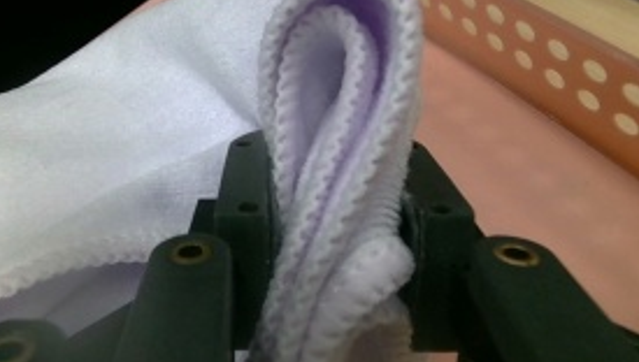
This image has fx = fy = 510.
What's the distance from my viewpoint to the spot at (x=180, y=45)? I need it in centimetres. ~15.7cm
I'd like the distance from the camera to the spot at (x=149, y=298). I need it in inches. ~2.4in
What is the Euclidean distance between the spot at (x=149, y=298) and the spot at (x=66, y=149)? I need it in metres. ~0.102m
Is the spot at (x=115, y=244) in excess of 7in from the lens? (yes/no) no
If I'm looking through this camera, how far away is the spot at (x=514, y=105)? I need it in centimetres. ~22.1cm
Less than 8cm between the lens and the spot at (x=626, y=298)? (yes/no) no
